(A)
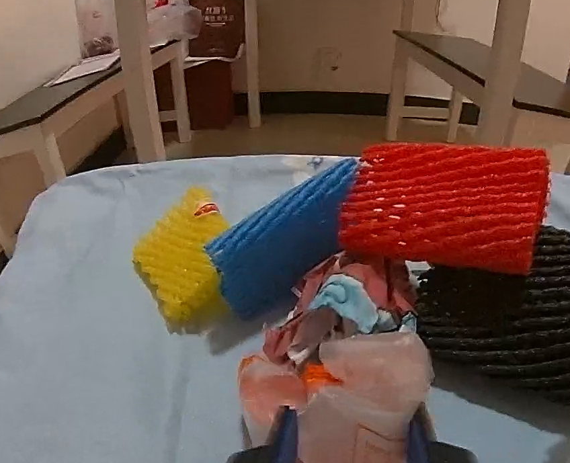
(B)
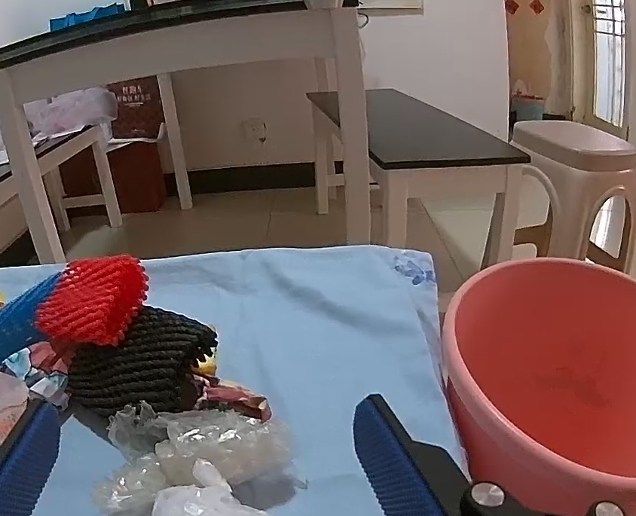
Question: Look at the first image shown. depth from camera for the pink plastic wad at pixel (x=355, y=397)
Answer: 110 mm

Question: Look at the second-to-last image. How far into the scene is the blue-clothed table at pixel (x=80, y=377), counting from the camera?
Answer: 176 mm

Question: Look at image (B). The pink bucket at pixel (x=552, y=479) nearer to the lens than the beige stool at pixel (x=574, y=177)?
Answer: yes

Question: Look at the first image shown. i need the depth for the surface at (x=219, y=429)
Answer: 153 mm

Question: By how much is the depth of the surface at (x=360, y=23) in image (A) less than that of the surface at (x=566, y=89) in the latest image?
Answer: 1259 mm

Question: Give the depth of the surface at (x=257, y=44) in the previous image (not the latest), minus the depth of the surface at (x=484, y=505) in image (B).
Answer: 1484 mm

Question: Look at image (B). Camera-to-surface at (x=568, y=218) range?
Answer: 884 mm

